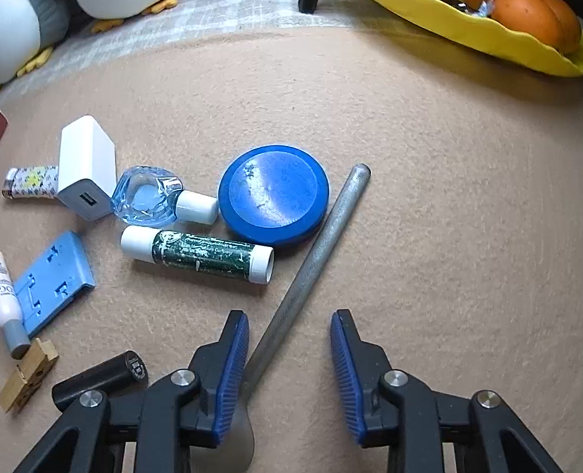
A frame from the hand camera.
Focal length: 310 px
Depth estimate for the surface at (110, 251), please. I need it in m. 0.143 m, roughly.
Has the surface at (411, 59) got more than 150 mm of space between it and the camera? yes
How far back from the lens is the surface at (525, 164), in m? Looks like 0.154 m.
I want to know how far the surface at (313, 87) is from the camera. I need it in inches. Close to 7.0 in.
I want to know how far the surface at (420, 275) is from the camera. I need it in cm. It's 13.3 cm away.
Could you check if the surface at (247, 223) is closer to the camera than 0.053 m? no
